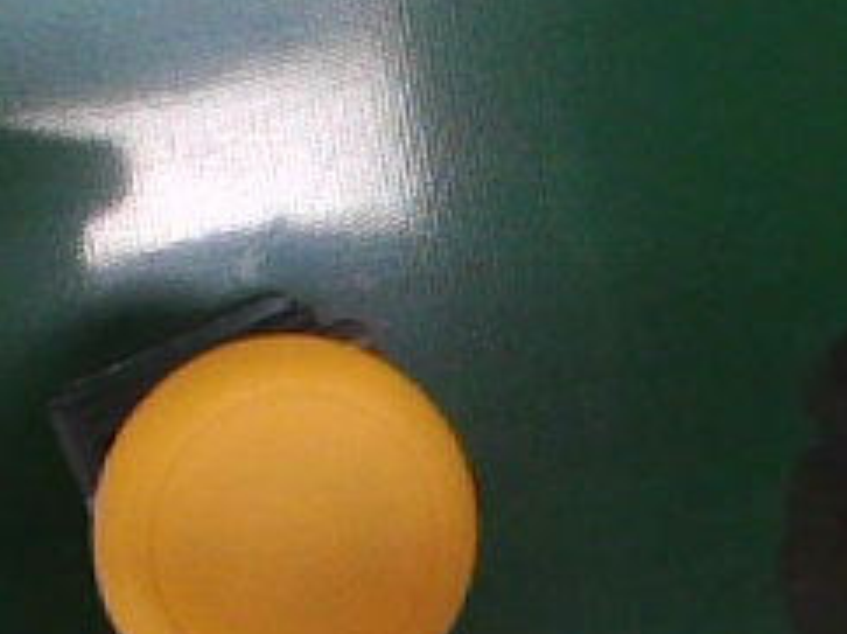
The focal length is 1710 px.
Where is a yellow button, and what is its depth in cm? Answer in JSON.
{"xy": [285, 509], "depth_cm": 15.9}
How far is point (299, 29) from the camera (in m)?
0.243
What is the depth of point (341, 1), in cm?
24.4
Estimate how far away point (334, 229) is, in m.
0.244
